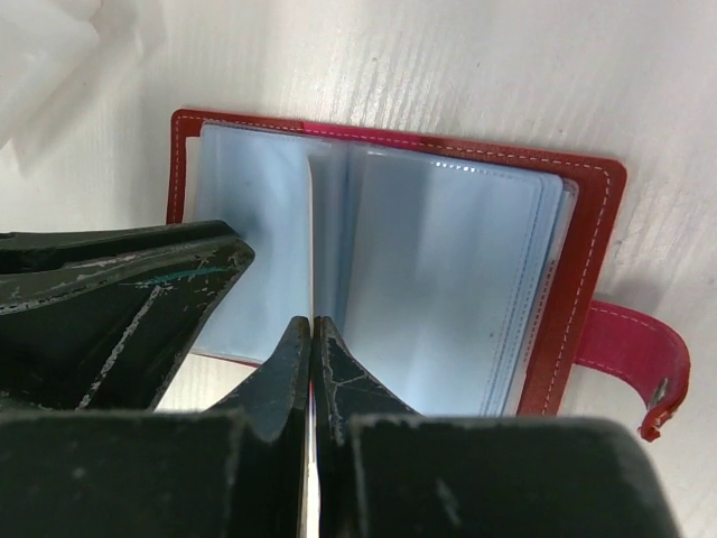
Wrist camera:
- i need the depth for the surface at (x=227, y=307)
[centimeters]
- About 19 centimeters.
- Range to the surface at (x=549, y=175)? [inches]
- About 6 inches.
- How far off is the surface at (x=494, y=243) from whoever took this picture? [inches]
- About 6 inches.
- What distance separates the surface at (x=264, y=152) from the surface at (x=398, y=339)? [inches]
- About 3 inches.
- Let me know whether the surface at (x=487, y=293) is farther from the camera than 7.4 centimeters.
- Yes.
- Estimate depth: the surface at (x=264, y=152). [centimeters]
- About 17 centimeters.
